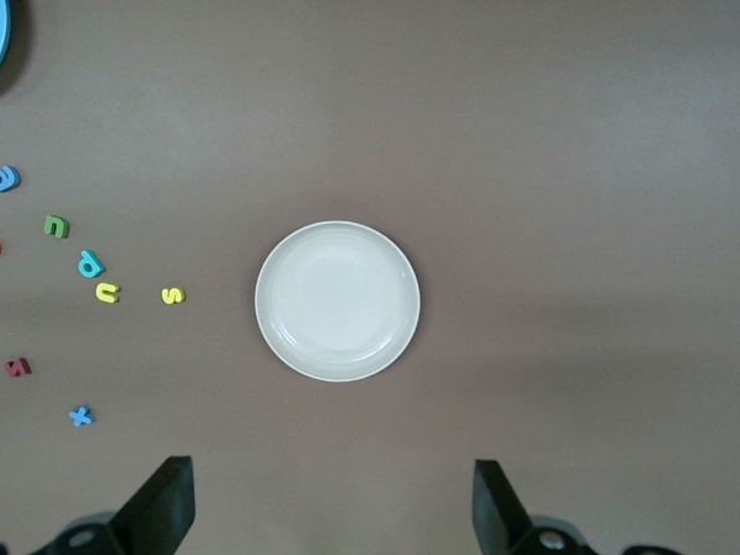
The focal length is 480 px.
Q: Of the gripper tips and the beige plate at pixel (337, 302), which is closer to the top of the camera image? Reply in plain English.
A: The beige plate at pixel (337, 302) is closer to the top edge than the gripper tips.
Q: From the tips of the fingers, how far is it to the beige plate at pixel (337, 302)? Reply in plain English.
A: Approximately 434 mm.
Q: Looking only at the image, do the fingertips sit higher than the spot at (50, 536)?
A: Yes.
